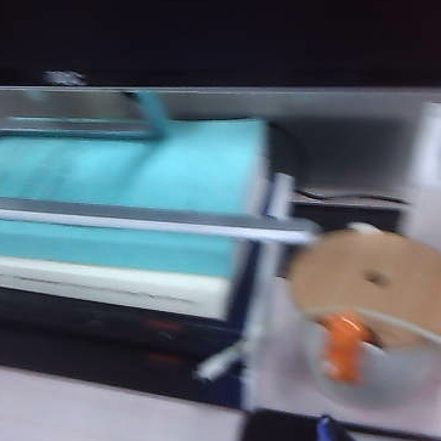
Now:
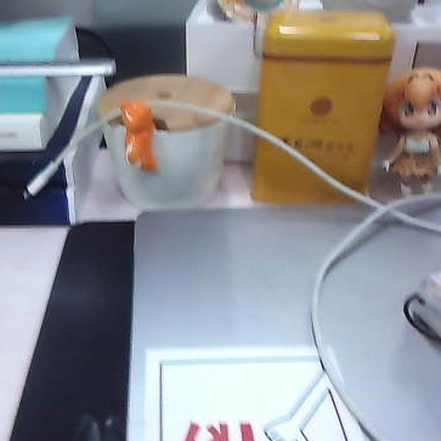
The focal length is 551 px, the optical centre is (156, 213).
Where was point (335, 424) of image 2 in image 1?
out of view
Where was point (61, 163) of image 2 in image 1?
[242, 349]
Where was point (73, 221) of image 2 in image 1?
[249, 408]
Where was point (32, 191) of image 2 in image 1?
[209, 377]
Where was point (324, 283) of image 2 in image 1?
out of view
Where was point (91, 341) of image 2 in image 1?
out of view
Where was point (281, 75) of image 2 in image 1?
out of view
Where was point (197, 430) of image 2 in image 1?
out of view
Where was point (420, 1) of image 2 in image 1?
out of view
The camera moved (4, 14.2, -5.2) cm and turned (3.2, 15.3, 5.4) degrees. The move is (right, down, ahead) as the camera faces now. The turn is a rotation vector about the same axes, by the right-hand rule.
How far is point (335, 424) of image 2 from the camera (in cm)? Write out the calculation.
Same point in image 1: out of view, so can't triangulate
Depth by eye ≈ 23.7 cm
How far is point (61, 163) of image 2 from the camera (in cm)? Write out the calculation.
Same point in image 1: (242, 349)
Lens distortion: small
Corrected for the turn = (242, 349) rotated by (-3.2, -15.3, -5.4) degrees = (108, 379)
Parallax in y = 379 − 163 = 216 px
Pixels from centre = 379 − 213 = 166 px
Depth = (focal length × move down − pixels from centre × move ahead) / parallax = (551 × 14.2 − 166 × (-5.2)) / 216 = (7824.2 − (-863.2)) / 216 = 8687.4 / 216 = 40.2 cm
